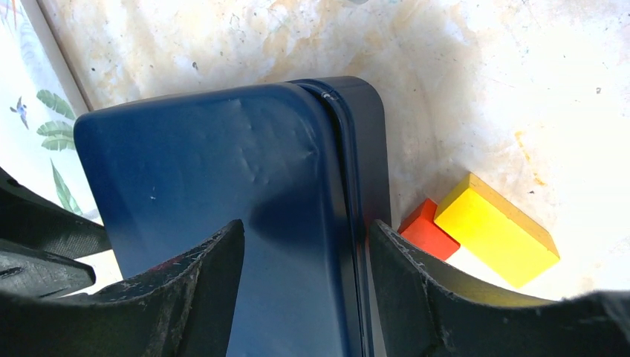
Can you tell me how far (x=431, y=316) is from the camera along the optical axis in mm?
72

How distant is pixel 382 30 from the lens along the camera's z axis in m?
0.166

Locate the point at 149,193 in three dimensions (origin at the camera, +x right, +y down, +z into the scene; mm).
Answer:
(-97, 7, 188)

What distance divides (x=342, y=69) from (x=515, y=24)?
8.5cm

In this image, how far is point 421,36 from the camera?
6.28 inches

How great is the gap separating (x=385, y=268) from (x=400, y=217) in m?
0.086

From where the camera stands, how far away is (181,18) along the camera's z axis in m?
0.218

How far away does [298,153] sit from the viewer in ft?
0.439

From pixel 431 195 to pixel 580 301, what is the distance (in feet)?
0.488

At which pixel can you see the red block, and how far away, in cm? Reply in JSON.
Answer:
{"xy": [425, 227], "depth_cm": 16.3}

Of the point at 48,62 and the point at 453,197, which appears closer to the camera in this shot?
the point at 453,197

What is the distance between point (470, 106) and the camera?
0.159 meters

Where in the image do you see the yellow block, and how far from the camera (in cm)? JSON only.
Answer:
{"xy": [496, 229], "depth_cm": 14.7}

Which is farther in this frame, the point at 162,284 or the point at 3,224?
the point at 3,224

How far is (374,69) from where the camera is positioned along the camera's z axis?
17.4 cm

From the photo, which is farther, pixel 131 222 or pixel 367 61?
pixel 131 222

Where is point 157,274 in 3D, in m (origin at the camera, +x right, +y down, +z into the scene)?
(-0.041, 0.024, 0.083)

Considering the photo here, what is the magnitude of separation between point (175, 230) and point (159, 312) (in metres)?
0.134

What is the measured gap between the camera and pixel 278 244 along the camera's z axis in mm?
155
